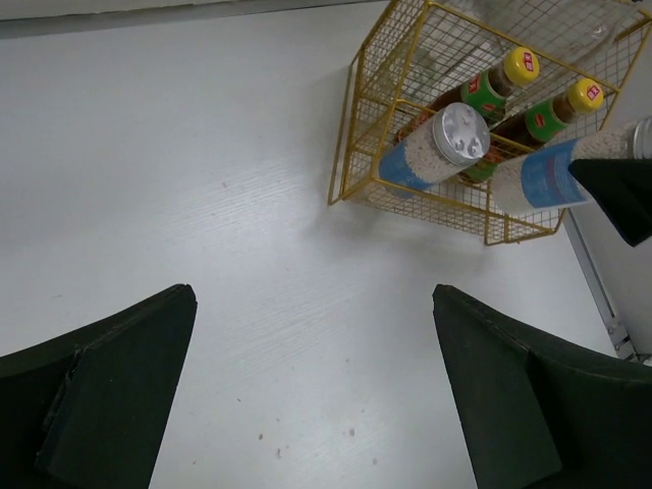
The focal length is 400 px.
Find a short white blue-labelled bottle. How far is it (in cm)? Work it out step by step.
Location: (451, 142)
Opposite edges: (398, 183), (481, 118)
Apparent size = √((481 − 398)² + (183 − 118)²) = 105 px
Physical size ≈ 9.9 cm
Depth = focal length × physical size ÷ apparent size = 400 × 9.9 ÷ 105 = 37.7 cm
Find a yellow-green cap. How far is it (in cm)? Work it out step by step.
Location: (520, 63)
Opposite edges: (508, 53), (534, 79)
Apparent size = √((534 − 508)² + (79 − 53)²) = 37 px
Physical size ≈ 3.2 cm
Depth = focal length × physical size ÷ apparent size = 400 × 3.2 ÷ 37 = 34.6 cm
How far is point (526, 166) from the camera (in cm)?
36.5
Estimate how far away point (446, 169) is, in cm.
37.1
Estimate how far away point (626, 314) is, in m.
0.656
